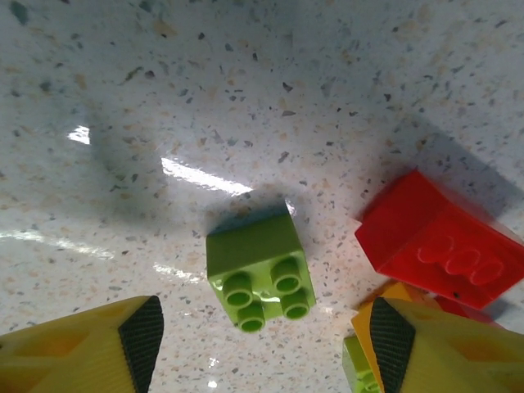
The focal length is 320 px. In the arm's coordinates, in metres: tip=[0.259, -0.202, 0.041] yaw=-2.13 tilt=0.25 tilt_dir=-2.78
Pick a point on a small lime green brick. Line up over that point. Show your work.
Small lime green brick: pixel (257, 274)
Where the gripper would land: (259, 283)
Offset right in the picture ≈ 0.000 m
Offset up in the picture ≈ 0.002 m
Picture right, in the arm's axes = (cos(yaw), sin(yaw)) = (cos(-2.13), sin(-2.13)) = (-0.531, -0.848)
Picture up, in the arm's axes = (-sin(yaw), cos(yaw)) = (0.848, -0.531)
Move = offset right × picture right + offset up × picture up = 0.000 × (-0.531, -0.848) + 0.002 × (0.848, -0.531) = (0.002, -0.001) m
Goal = tip + move = (0.259, -0.202) + (0.002, -0.001) = (0.261, -0.203) m
Distance to move = √(0.002² + (-0.001)²) = 0.002 m
Lined up to begin with (within 0.02 m)? 0.002 < 0.02, so yes
